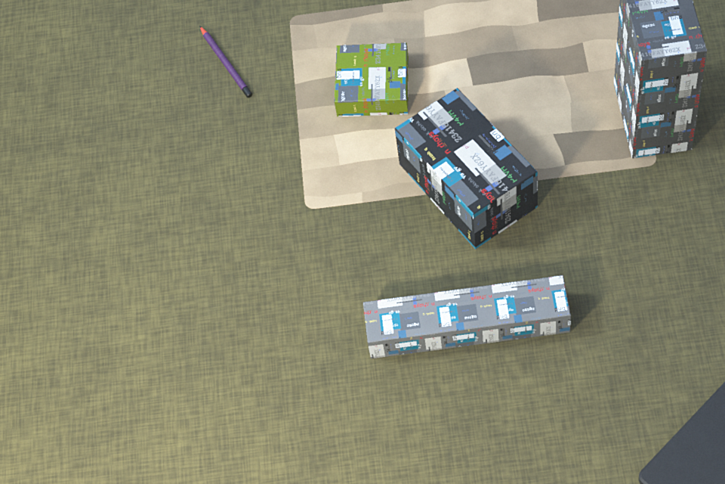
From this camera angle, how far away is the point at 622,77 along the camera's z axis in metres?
1.59

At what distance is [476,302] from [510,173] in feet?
0.44

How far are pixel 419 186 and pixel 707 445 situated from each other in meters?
0.40

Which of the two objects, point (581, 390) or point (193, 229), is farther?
point (193, 229)

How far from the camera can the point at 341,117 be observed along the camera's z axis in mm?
1664

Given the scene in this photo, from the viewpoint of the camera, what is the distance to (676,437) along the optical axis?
4.709ft

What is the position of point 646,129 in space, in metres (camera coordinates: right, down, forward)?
(0.282, -0.111, 1.561)

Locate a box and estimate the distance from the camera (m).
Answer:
(467,168), 1.537 m

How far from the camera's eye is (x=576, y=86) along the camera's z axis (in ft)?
5.43

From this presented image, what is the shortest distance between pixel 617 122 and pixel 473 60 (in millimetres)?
171

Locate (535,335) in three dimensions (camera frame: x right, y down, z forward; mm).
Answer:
(166, 89, 1510)

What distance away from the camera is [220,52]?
67.51 inches

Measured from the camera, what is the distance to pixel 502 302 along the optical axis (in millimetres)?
1495

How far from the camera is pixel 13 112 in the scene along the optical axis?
1.71 meters

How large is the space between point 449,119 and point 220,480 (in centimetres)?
42.0

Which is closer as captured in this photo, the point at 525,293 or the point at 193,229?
the point at 525,293

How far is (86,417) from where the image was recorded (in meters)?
1.52
